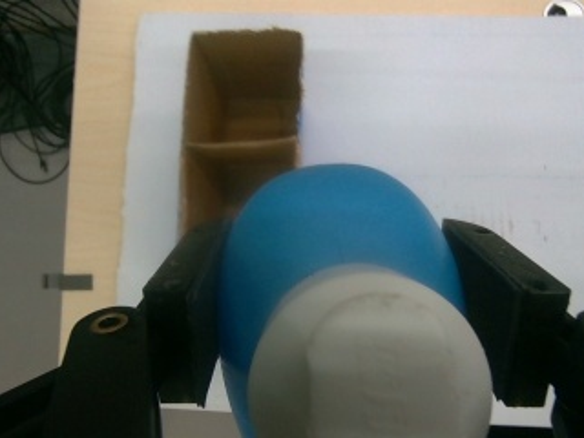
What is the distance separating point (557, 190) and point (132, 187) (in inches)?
20.74

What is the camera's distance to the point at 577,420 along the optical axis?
0.066 metres

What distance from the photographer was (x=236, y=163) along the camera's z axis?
0.443 meters

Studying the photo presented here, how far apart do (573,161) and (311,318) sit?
1.765 feet

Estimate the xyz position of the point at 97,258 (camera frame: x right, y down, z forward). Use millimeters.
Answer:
(-256, 51, 522)

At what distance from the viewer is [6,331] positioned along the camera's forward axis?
1.200 meters

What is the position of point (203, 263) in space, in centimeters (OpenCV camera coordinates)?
(-1.9, 0.9, 8.5)

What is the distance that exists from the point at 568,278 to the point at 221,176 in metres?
0.424

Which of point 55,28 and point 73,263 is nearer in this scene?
point 73,263

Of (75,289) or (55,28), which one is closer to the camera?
(75,289)

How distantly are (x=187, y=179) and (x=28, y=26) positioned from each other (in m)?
1.309

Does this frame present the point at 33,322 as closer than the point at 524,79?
No

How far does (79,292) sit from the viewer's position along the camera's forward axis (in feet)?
1.709

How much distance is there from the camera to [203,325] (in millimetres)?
81

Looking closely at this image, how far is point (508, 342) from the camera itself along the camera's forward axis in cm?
7.6

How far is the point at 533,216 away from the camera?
46.7cm

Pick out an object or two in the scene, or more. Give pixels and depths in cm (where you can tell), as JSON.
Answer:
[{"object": "box", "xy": [243, 117], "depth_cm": 48.7}, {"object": "white cap", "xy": [340, 274]}]

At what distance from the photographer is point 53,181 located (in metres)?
1.241
